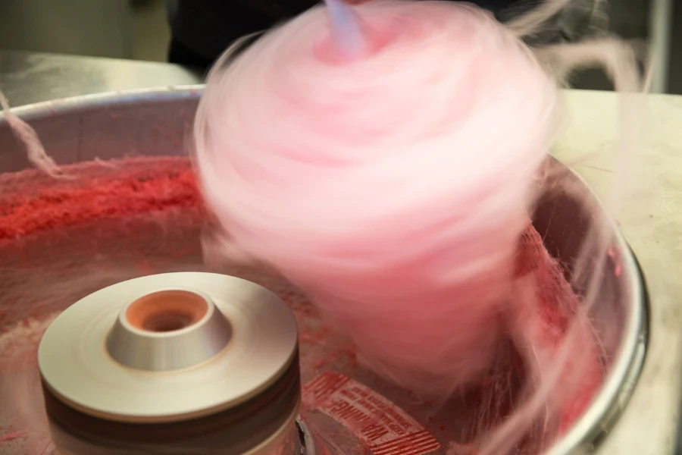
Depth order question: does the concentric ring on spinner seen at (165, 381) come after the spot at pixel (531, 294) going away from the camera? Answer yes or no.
No
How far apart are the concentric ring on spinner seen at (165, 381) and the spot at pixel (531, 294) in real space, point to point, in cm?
24.3 centimeters
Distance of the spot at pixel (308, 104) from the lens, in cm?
61.8 centimeters
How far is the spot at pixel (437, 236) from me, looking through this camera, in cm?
56.7 centimeters
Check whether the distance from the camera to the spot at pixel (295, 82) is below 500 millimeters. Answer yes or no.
No
